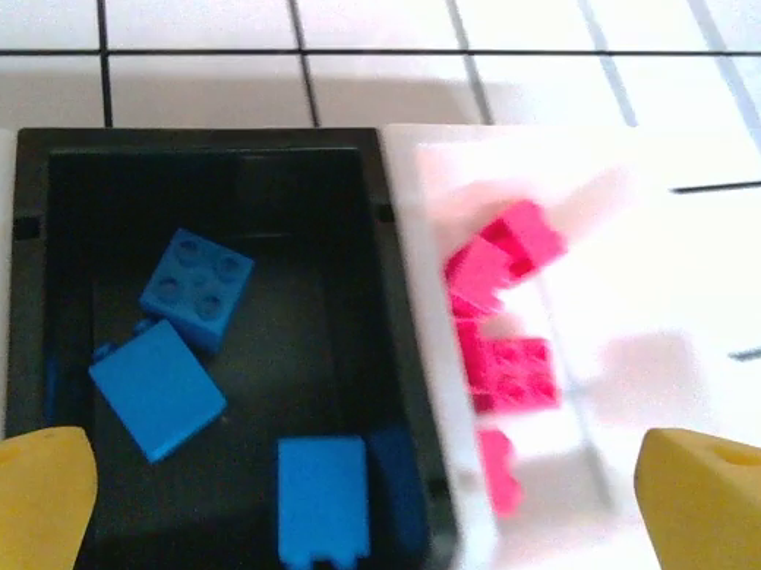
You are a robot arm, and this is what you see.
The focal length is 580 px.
Input: If this photo were printed on clear film and viewed from the front, would the blue four-stud lego at (x=322, y=469) be on the left or right of the blue brick at (x=154, y=382)?
Output: right
Input: Trimming the picture from its left side, which would disappear sooner: the blue four-stud lego at (x=322, y=469) or the blue brick at (x=154, y=382)?
Output: the blue brick
